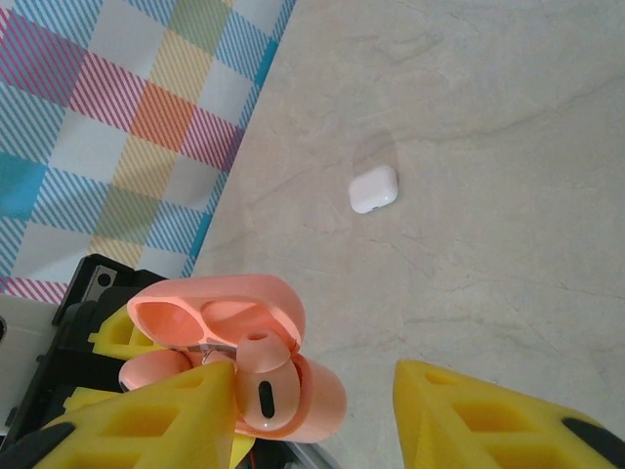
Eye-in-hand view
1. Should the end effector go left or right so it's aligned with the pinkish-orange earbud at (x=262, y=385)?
Left
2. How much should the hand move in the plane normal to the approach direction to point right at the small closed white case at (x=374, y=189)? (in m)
Right: 0.069 m and down: 0.067 m
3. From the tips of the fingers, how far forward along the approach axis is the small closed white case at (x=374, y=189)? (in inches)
13.0 in
